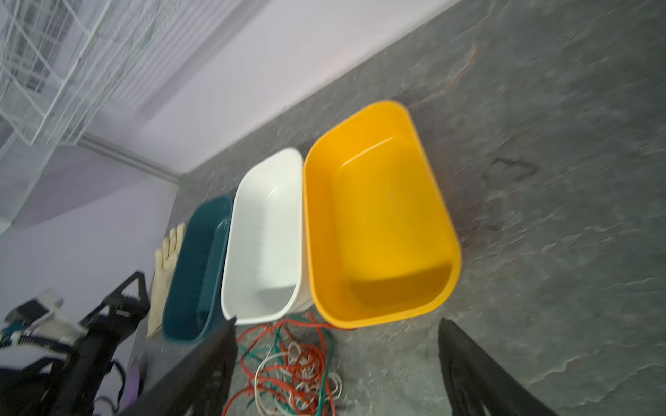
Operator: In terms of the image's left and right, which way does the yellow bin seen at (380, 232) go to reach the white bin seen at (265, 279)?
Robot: left
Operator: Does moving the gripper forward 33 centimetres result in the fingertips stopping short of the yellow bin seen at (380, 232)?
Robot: no
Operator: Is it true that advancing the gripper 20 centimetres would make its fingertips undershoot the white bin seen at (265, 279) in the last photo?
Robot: yes
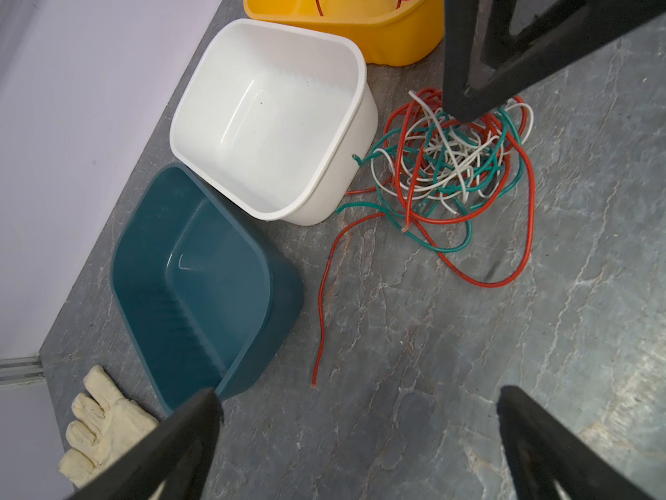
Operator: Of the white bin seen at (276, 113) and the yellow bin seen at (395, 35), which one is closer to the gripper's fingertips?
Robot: yellow bin
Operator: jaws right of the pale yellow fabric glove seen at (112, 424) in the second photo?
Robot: yes
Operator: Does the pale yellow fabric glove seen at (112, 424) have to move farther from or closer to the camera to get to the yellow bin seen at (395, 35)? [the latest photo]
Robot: closer
